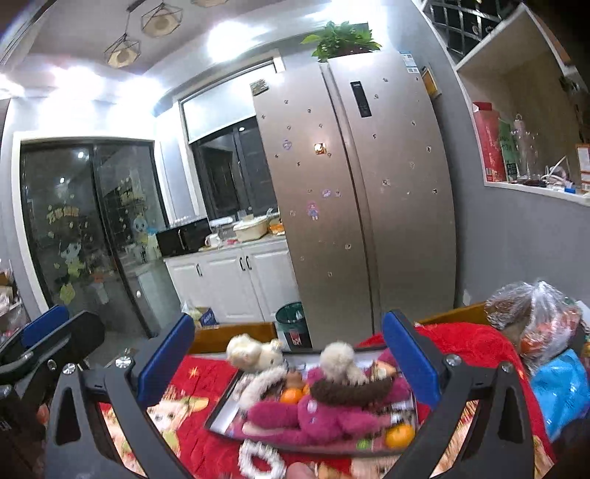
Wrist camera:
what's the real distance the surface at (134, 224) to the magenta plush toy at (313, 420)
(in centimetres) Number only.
217.7
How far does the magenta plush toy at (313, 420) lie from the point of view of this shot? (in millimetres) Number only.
229
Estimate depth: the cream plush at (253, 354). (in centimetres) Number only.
36.5
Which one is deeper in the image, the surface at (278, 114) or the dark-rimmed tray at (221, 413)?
surface at (278, 114)
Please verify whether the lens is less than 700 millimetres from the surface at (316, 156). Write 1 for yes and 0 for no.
0
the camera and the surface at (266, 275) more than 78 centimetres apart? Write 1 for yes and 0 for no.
1
